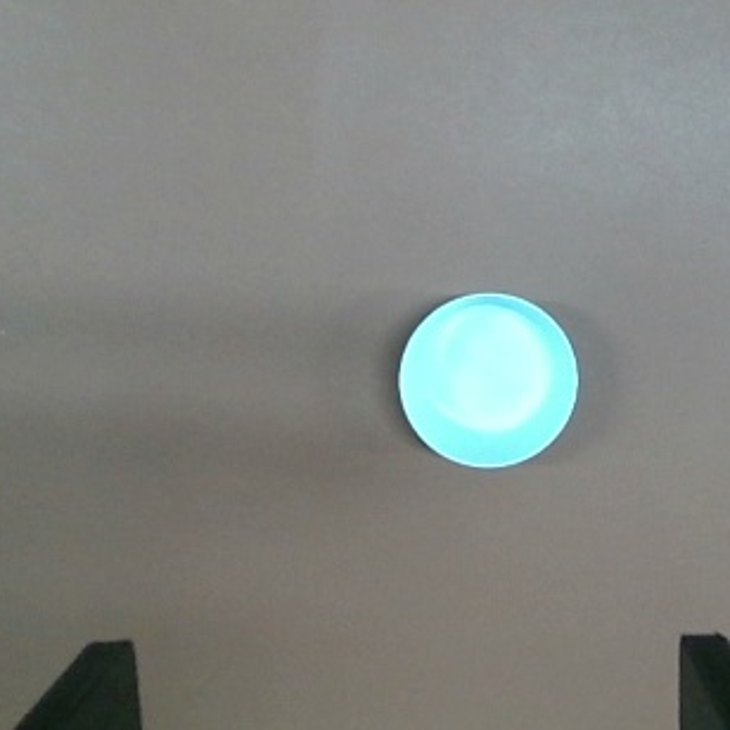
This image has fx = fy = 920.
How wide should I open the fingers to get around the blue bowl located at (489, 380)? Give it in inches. 4.9
